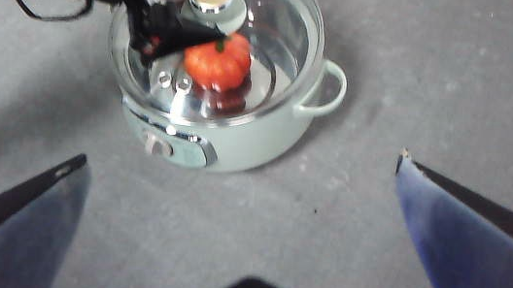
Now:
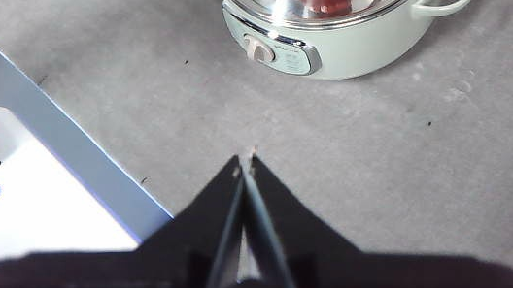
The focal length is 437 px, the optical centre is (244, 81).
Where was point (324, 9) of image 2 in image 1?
[219, 105]
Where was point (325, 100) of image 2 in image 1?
[222, 192]
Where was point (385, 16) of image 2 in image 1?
[272, 114]
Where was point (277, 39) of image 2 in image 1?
[174, 135]
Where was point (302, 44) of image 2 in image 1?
[199, 139]
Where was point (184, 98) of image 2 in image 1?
hidden
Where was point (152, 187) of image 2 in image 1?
out of view
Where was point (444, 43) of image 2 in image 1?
[324, 137]
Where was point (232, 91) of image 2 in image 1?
[129, 186]
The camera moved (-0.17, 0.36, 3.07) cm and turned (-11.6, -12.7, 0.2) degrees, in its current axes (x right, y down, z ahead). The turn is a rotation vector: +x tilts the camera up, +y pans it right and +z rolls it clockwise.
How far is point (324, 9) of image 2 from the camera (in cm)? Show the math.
Match in image 1: (219, 105)
Lens distortion: small
Without the rotation = (219, 105) rotated by (11.6, 12.7, -0.2) degrees = (317, 15)
Disparity in x = 317 - 324 = -7 px, too small to triangulate
Depth by eye ≈ 50.0 cm
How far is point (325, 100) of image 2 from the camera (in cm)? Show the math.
Match in image 1: (222, 192)
Lens distortion: small
Without the rotation = (222, 192) rotated by (11.6, 12.7, -0.2) degrees = (319, 102)
Disparity in x = 319 - 325 = -6 px, too small to triangulate
Depth by eye ≈ 50.7 cm
